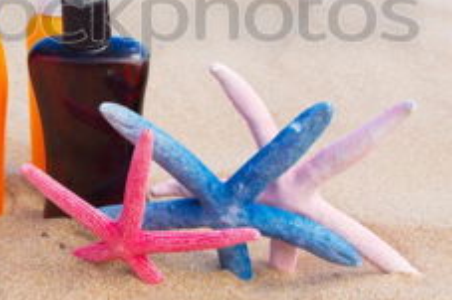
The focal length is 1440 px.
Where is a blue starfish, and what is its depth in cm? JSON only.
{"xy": [237, 189], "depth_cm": 86.6}
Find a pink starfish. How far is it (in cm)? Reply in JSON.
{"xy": [311, 177], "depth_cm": 87.1}
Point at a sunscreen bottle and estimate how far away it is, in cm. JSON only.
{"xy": [86, 86], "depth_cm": 91.2}
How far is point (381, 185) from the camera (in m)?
1.05
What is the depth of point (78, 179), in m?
0.94
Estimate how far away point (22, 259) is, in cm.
90.3
